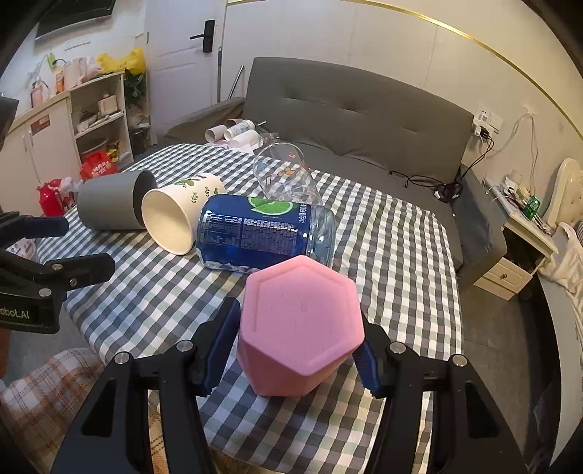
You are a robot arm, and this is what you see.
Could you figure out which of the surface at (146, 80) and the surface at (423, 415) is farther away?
The surface at (146, 80)
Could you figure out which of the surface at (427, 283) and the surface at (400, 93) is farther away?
The surface at (400, 93)
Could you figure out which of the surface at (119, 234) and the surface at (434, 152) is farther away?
The surface at (434, 152)
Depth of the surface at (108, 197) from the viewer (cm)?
Approximately 18.7 centimetres
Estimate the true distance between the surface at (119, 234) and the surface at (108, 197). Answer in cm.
Approximately 5.6 centimetres
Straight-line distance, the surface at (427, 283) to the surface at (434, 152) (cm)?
Approximately 91.2 centimetres
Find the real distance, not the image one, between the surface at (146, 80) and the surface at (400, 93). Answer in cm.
Approximately 196.8 centimetres
